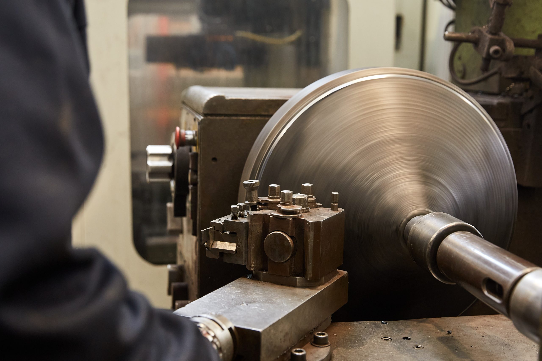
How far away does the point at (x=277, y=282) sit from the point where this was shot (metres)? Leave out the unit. 1.1
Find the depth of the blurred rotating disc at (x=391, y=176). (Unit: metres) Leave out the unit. 1.3
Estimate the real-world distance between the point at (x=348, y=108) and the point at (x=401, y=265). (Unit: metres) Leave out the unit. 0.3
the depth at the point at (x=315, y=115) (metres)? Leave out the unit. 1.3
